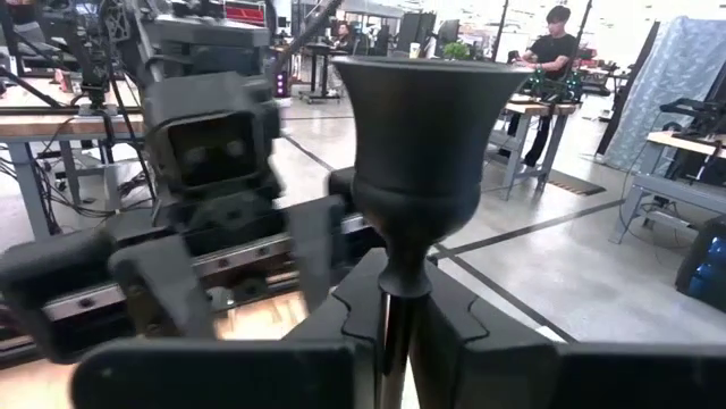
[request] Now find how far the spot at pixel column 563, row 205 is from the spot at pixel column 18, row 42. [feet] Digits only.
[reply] 13.1
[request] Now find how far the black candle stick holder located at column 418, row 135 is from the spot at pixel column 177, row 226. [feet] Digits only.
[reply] 0.5
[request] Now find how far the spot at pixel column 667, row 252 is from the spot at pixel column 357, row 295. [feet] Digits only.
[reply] 11.2
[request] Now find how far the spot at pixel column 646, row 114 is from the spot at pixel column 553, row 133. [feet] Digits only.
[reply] 5.7
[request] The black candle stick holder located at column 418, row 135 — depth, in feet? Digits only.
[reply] 0.2
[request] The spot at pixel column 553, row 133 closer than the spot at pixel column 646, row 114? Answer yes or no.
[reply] yes
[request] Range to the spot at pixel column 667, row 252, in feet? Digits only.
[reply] 8.7
